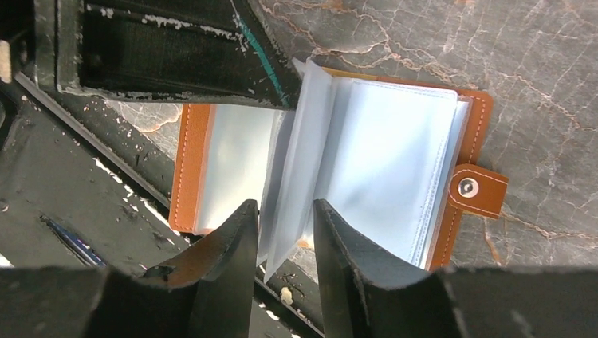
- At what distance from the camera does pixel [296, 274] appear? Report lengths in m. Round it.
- The estimated depth of pixel [296, 274] from the camera is 0.23 m.
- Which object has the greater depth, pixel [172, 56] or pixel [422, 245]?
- In this photo, of pixel [172, 56] and pixel [422, 245], the more distant one is pixel [422, 245].
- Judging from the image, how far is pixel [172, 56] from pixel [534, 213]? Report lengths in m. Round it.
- Pixel [534, 213] lies at a distance from pixel [172, 56] of about 0.19 m.
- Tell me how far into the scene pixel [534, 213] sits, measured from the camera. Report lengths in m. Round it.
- Measured from the camera, pixel [534, 213] is 0.18 m away.
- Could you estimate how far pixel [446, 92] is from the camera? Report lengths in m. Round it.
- The depth at pixel [446, 92] is 0.16 m.
